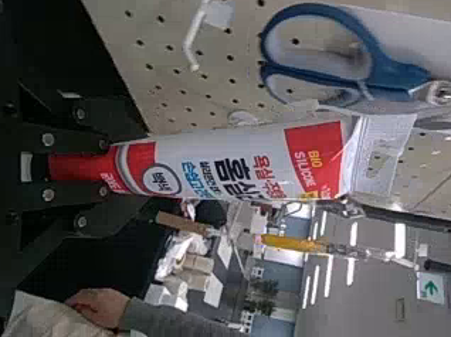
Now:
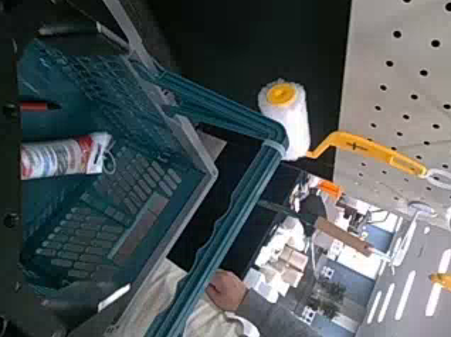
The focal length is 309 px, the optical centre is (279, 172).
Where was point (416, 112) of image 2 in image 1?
[195, 105]
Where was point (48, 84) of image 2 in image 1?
out of view
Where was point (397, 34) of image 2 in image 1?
[143, 44]
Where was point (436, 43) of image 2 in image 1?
[171, 48]
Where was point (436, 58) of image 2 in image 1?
[179, 60]
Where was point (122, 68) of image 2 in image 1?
out of view
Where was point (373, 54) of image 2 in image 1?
[136, 62]
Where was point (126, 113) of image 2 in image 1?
out of view
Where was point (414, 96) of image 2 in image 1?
[187, 93]
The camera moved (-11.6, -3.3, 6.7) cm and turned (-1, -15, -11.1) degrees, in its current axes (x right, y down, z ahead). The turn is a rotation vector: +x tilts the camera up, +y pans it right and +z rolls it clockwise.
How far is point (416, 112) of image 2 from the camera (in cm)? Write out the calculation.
Same point in image 1: (195, 105)
Lens distortion: small
Without the rotation = (195, 105) rotated by (1, 15, 11.1) degrees = (292, 95)
Parallax in x = 292 - 416 = -124 px
Pixels from centre = 292 - 279 = 13 px
Depth = (focal length * move right - pixels from centre * move ahead) / parallax = (309 * (-11.6) - 13 * 6.7) / (-124) = (-3584.4 - 87.1) / (-124) = -3671.5 / (-124) = 29.6 cm
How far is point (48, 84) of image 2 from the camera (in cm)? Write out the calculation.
Same point in image 1: out of view, so can't triangulate
Estimated depth ≈ 30.8 cm
